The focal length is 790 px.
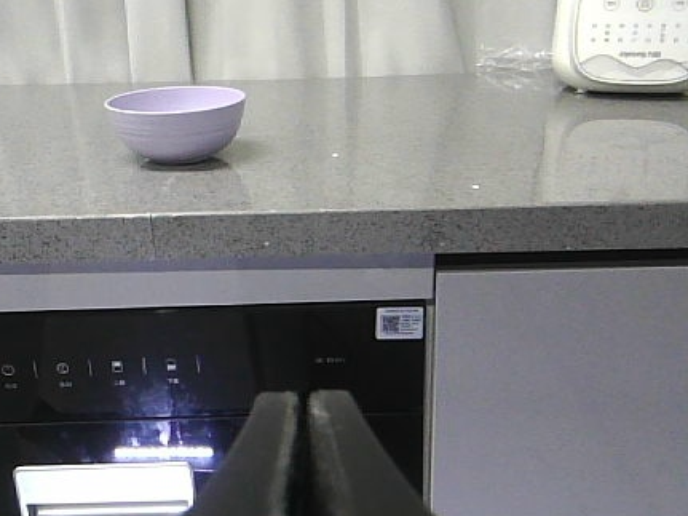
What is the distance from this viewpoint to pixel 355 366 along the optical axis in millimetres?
693

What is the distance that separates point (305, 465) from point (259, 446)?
12 millimetres

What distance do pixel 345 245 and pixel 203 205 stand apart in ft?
0.390

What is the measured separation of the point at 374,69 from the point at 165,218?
68.7cm

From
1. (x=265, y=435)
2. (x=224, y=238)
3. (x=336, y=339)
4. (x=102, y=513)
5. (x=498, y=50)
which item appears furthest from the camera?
(x=498, y=50)

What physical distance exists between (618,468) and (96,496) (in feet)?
1.562

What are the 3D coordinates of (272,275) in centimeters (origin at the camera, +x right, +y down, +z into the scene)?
(-5.9, 1.5, 65.5)

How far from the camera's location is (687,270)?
0.658m

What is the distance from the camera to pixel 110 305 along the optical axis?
66.0cm

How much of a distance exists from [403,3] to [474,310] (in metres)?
0.668

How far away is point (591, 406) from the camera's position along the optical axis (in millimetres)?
708

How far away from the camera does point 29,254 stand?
62.5 cm

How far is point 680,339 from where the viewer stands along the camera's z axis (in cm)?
68.3

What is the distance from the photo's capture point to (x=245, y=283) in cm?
65.7

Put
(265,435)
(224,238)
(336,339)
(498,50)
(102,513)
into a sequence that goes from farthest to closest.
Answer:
(498,50) > (102,513) > (336,339) > (224,238) > (265,435)

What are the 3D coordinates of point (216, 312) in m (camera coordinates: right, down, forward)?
(-0.108, 0.046, 0.668)

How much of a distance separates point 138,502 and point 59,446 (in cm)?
9.1

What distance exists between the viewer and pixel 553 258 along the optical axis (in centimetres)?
67.5

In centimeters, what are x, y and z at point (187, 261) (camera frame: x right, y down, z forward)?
(-12.7, 0.3, 64.3)

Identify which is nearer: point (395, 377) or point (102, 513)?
point (395, 377)

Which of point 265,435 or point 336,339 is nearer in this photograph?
point 265,435

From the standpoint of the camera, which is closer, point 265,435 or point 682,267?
point 265,435

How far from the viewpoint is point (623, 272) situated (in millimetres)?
657
